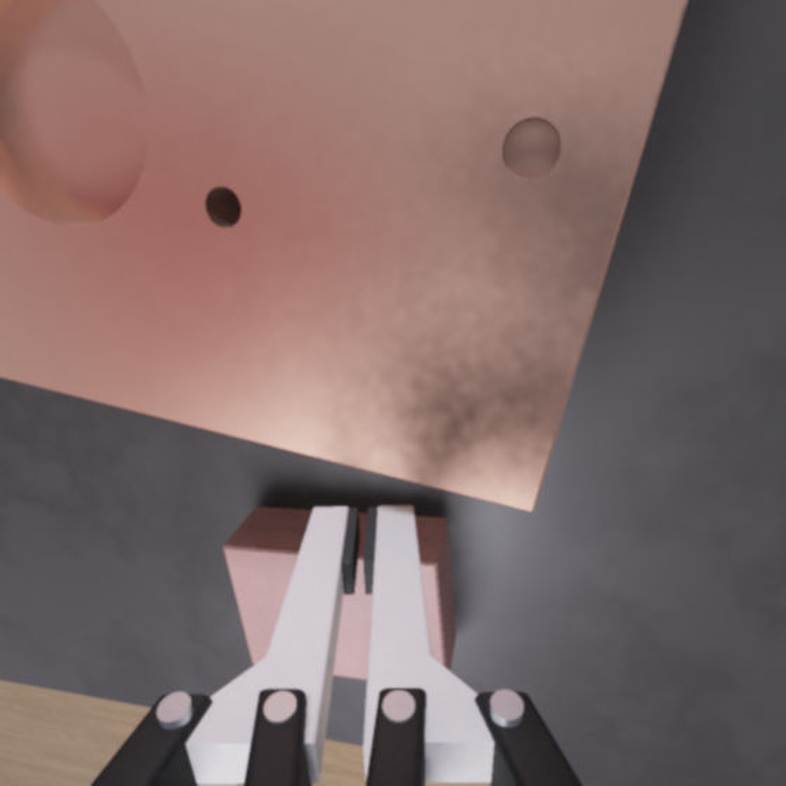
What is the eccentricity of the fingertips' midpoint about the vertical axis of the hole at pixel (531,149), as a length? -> Approx. 8.4 centimetres
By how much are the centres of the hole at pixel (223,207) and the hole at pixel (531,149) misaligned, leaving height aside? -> Approx. 5.2 centimetres
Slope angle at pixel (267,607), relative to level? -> Approx. 0°
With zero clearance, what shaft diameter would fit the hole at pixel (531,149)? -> Approx. 0.8 centimetres
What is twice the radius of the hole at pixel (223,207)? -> Approx. 0.7 centimetres
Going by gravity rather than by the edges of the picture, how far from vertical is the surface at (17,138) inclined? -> Approx. 90°
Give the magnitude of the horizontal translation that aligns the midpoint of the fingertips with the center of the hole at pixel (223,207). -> Approx. 7.2 centimetres
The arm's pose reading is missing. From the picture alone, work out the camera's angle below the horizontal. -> Approx. 64°
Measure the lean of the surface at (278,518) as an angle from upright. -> Approx. 0°
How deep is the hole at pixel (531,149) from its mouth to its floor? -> Approx. 0.4 centimetres
